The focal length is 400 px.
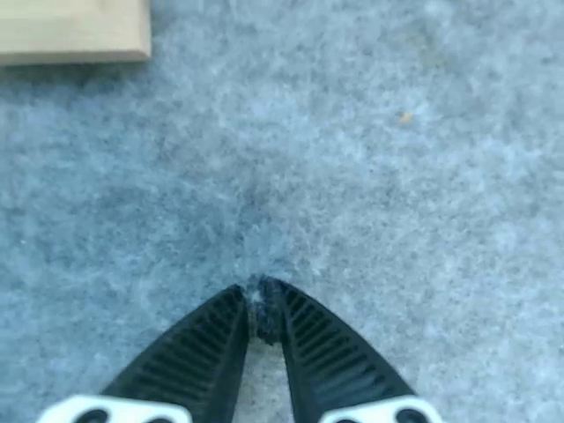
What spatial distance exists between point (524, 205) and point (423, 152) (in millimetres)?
34

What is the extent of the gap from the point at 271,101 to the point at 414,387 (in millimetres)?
98

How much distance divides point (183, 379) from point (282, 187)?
0.189 feet

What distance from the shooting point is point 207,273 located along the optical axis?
122mm

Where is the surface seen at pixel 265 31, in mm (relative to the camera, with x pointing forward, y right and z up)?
(113, -7, 51)

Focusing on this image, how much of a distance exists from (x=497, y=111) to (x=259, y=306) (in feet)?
0.293

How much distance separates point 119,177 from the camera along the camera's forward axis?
12.0cm

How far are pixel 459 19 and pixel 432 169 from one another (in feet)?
0.142

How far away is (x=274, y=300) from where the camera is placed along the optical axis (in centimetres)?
10.8

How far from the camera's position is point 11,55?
0.360 ft

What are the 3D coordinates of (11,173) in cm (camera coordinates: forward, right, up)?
(11.9, -8.4, 1.2)

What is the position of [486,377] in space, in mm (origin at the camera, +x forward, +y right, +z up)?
(124, 61, -52)

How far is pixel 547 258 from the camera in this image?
0.120 meters

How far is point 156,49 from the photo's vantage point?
117mm

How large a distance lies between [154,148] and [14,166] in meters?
0.043

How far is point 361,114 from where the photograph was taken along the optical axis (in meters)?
0.116

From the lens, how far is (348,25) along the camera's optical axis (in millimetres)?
113

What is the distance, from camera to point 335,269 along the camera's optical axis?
12.1 cm
